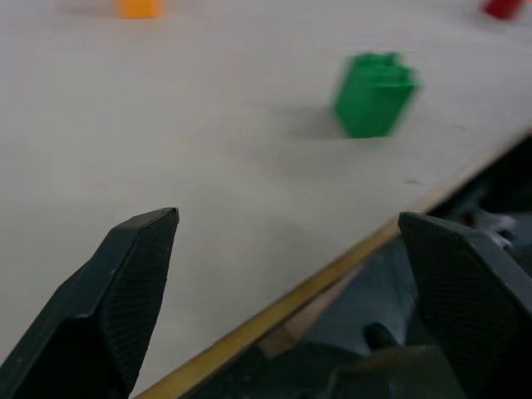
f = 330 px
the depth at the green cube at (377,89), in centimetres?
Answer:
17.6 cm
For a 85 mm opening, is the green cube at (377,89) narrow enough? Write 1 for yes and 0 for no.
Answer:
1
